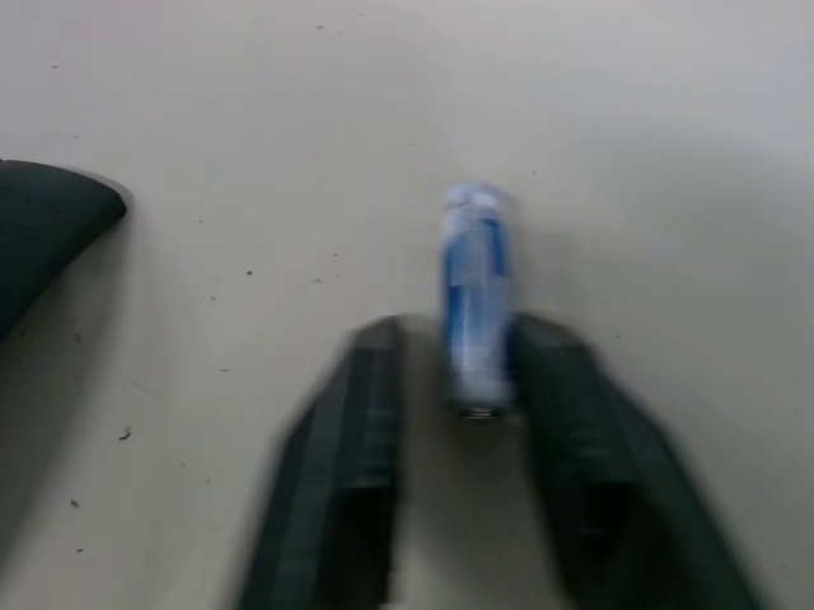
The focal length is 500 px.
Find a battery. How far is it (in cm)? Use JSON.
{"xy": [477, 273], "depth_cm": 9.9}
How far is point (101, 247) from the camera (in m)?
0.114
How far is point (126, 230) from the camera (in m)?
0.116
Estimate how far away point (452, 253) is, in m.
0.103
